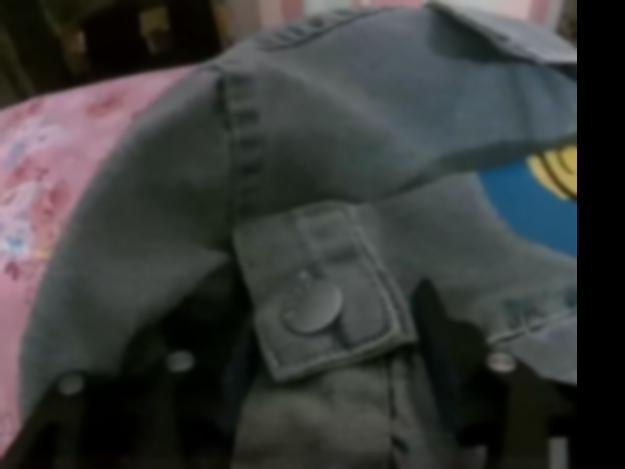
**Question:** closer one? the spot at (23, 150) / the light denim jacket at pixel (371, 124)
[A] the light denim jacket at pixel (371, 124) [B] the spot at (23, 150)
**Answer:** [A] the light denim jacket at pixel (371, 124)

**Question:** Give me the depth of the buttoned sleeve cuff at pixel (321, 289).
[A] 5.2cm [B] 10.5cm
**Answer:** [B] 10.5cm

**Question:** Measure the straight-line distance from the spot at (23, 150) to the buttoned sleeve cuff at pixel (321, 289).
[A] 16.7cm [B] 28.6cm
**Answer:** [B] 28.6cm

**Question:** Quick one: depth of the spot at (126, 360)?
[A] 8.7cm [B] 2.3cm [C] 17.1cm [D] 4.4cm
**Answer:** [A] 8.7cm

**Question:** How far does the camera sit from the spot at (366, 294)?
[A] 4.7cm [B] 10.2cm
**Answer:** [B] 10.2cm

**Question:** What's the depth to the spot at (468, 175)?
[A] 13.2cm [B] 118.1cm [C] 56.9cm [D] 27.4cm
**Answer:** [A] 13.2cm

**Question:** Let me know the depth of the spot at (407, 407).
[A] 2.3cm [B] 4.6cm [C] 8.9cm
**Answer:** [C] 8.9cm

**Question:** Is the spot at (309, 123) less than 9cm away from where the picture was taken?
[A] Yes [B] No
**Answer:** [B] No

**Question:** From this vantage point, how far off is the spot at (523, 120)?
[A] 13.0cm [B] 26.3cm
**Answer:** [A] 13.0cm

